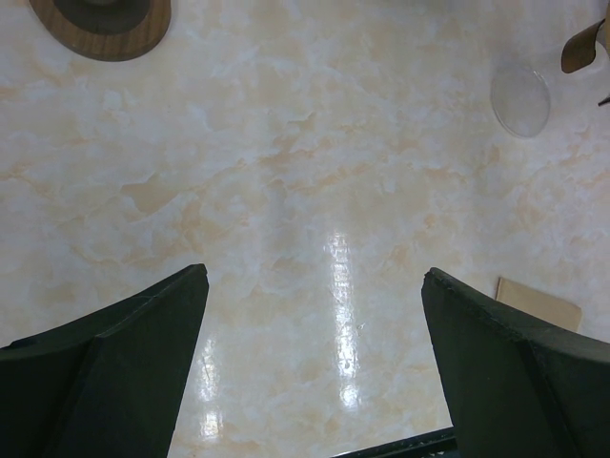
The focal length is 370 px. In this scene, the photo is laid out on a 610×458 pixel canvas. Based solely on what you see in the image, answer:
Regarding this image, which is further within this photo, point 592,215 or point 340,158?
point 592,215

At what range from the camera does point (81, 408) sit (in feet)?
0.234

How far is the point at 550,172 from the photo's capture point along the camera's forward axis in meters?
0.424

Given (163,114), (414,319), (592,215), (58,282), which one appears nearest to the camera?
(58,282)

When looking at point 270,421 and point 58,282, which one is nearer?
point 58,282

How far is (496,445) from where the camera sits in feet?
0.290

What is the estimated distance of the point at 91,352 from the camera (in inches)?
2.93

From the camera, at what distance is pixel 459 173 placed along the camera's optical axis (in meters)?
0.387

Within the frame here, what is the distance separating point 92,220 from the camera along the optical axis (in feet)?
0.936

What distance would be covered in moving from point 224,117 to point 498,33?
1.060ft

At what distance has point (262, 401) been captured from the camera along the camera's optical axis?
1.041 feet

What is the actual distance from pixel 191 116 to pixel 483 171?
0.300 m

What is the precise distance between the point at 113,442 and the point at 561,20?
57.8cm

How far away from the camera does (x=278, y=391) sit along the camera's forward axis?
0.322 meters

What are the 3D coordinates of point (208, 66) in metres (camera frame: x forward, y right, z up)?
(0.316, -0.087, 0.139)

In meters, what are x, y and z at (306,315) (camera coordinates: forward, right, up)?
(0.332, -0.003, -0.076)

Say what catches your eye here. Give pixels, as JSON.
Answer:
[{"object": "clear glass cup", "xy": [521, 98]}]

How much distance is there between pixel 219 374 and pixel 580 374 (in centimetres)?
29.2
